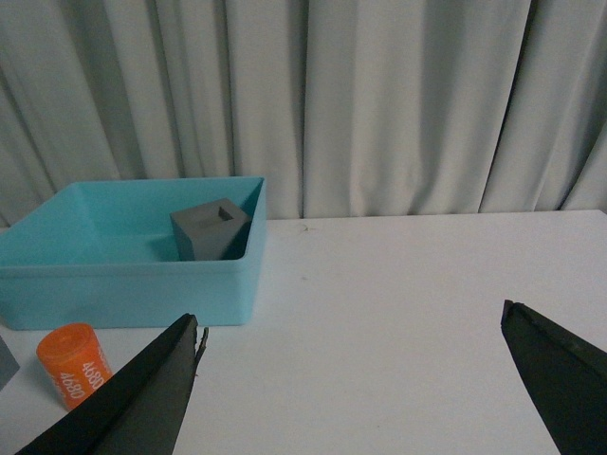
depth at pixel (413, 101)	0.583 meters
pixel (332, 154) depth (from camera)	0.615 meters
depth reading for pixel (368, 283)	0.532 meters
